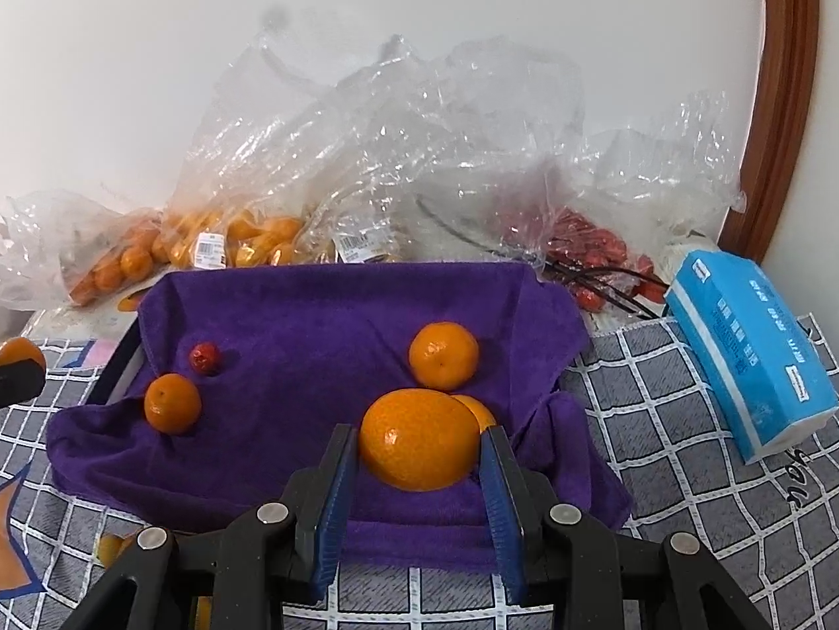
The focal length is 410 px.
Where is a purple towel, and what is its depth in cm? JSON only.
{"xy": [313, 307], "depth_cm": 32.1}
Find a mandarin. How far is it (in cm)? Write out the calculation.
Pixel: (443, 355)
Edges: (409, 349), (479, 363)
Span in the image = √((479 − 409)² + (363 − 349)²) = 71 px
Real span ≈ 4.4 cm
Distance from the camera = focal length × real span / span in the image = 410 × 4.4 / 71 = 25.4 cm
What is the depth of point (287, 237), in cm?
36.7
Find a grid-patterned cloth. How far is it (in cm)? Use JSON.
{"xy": [643, 400], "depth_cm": 24.6}
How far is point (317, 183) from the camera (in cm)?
35.1
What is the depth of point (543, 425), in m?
0.208
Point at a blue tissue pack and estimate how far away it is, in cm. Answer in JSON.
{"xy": [749, 347], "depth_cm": 19.7}
